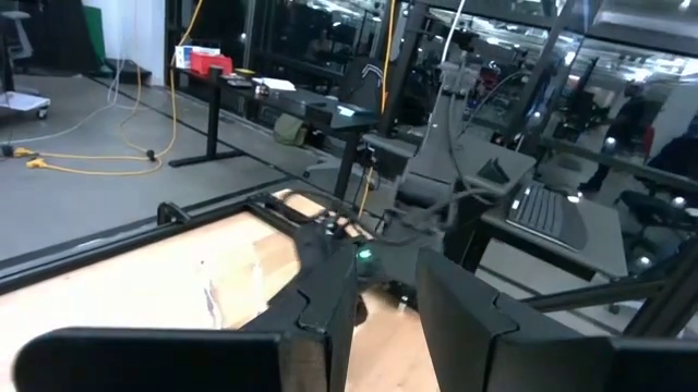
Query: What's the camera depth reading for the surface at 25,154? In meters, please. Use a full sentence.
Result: In this image, the depth of the surface at 25,154 is roughly 2.43 m.
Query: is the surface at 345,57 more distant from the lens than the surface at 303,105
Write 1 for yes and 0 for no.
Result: 1
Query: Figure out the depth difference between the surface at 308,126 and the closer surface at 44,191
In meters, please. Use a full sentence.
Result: Along the optical axis, the surface at 308,126 lies beyond the surface at 44,191 by 1.95 m.
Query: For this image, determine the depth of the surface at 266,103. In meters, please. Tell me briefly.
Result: The surface at 266,103 is at a depth of 2.36 m.
